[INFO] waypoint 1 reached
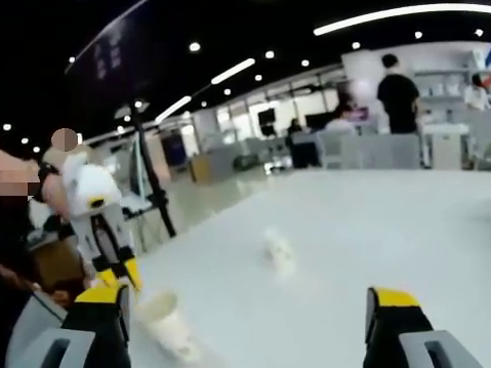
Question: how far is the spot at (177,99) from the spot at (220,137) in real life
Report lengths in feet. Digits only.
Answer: 5

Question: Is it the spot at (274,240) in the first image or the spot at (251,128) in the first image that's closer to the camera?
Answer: spot at (274,240) in the first image

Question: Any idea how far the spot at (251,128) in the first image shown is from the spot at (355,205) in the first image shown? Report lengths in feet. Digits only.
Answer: 17

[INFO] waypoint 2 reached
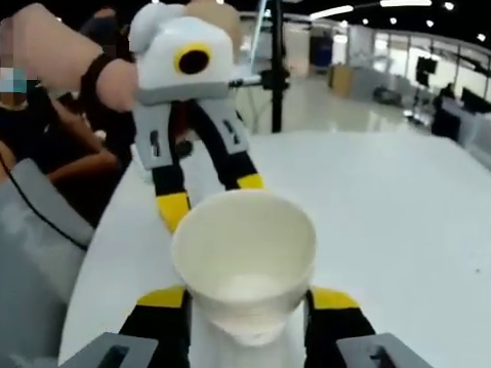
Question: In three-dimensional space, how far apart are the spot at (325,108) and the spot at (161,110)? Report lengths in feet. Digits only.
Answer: 14

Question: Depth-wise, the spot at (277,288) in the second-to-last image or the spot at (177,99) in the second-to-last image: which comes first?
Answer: spot at (277,288) in the second-to-last image

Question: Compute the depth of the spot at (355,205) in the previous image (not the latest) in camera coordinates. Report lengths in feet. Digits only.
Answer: 2

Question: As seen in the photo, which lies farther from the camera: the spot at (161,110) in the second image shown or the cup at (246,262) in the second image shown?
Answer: spot at (161,110) in the second image shown

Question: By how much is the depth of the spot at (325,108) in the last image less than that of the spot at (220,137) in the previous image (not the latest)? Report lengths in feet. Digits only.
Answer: 6

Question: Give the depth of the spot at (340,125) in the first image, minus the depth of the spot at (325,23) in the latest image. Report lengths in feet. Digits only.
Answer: -6

